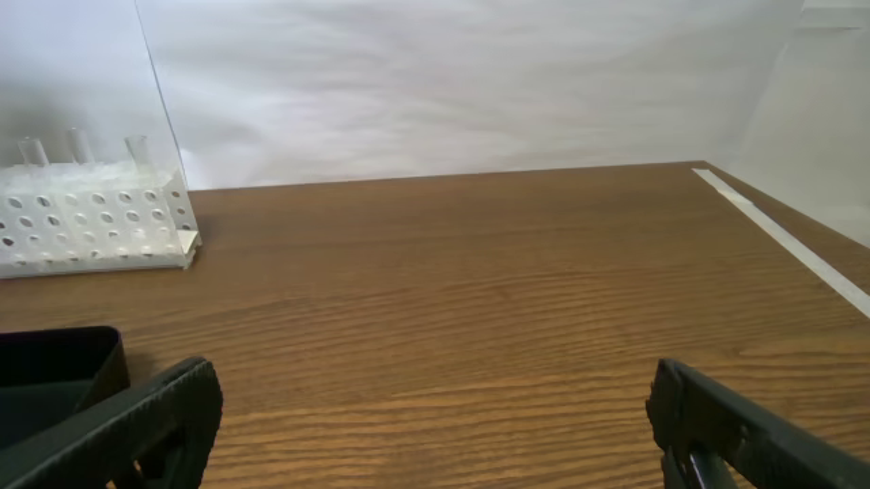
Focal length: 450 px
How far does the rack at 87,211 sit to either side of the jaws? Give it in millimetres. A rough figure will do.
332 to the left
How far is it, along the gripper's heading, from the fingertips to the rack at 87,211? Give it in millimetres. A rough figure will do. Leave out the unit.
262
